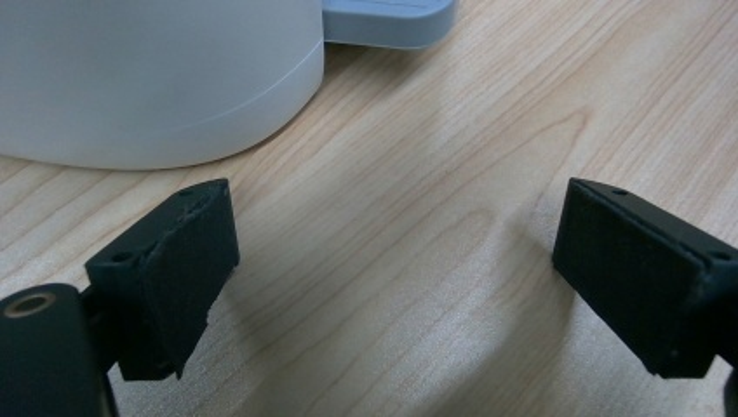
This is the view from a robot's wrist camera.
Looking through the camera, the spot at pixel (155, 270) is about 63 millimetres away.
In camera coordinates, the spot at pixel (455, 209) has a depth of 106 millimetres.
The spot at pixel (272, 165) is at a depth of 111 millimetres.
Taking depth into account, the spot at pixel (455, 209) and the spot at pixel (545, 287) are 31 millimetres apart.
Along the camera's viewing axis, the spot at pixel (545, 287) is 97 millimetres out.
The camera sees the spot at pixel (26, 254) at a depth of 99 millimetres.
